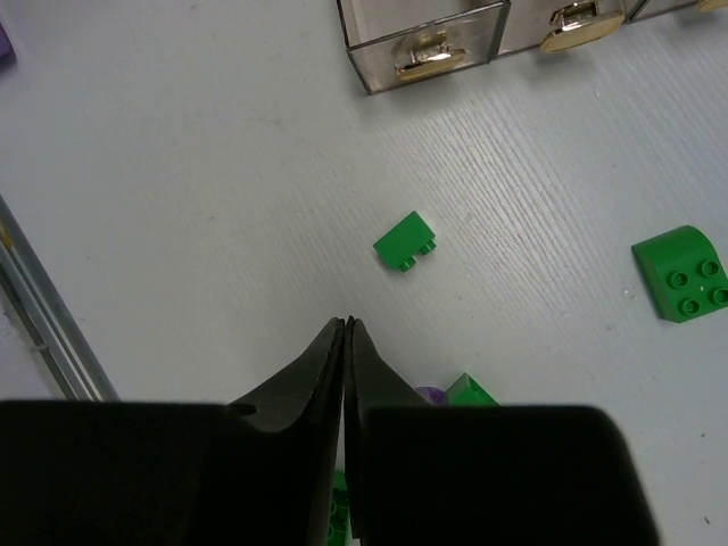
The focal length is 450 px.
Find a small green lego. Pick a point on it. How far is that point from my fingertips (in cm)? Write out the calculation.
Where the fingertips would meet: pixel (345, 329), depth ≈ 14.9 cm
Small green lego: pixel (678, 262), depth ≈ 24.4 cm
Forward = object depth - fingertip depth = 24.4 - 14.9 = 9.5 cm
Right of the fingertips ≈ 18.0 cm
Down from the fingertips ≈ -2.6 cm
Straight-line distance = √(forward² + right² + down²) = √(9.5² + 18.0² + (-2.6)²) = 20.5 cm
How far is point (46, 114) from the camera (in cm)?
32.4
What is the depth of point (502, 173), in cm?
27.4
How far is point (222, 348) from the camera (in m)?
0.310
